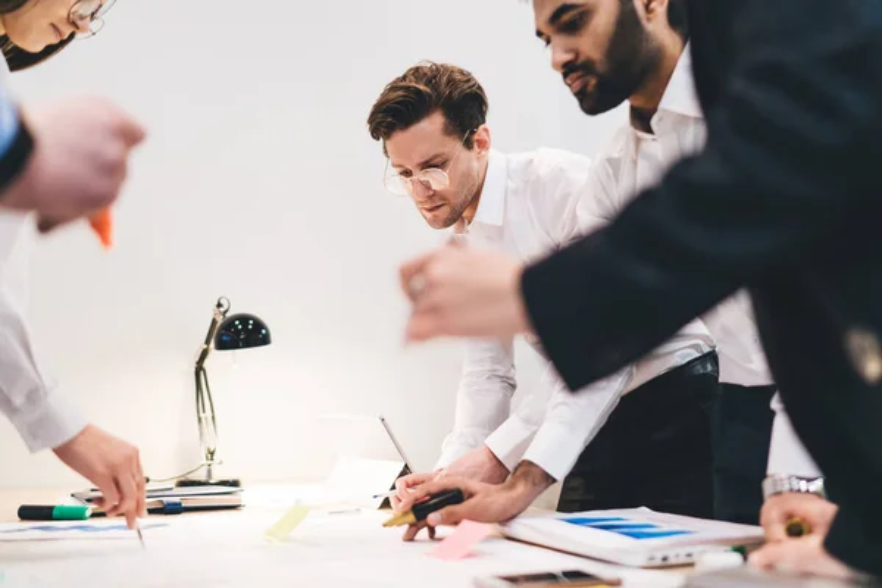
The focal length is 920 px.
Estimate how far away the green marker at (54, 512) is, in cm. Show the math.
Opposite edges: (17, 512), (92, 512)
Physical size parallel to the image plane: about 14.9 cm
Size in the image = 92 - 17 = 75 px
Depth = focal length * physical size / size in the image = 920 * 14.9 / 75 = 182.8 cm
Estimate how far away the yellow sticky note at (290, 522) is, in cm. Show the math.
Opposite edges: (271, 539), (306, 505)
Physical size parallel to the image plane: about 8.4 cm
Size in the image = sqrt((306 - 271)^2 + (539 - 505)^2) = 49 px
Depth = focal length * physical size / size in the image = 920 * 8.4 / 49 = 157.7 cm
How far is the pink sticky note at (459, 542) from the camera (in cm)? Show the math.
Opposite edges: (430, 554), (495, 528)
Physical size parallel to the image plane: about 10.1 cm
Size in the image = sqrt((495 - 430)^2 + (554 - 528)^2) = 70 px
Depth = focal length * physical size / size in the image = 920 * 10.1 / 70 = 132.7 cm
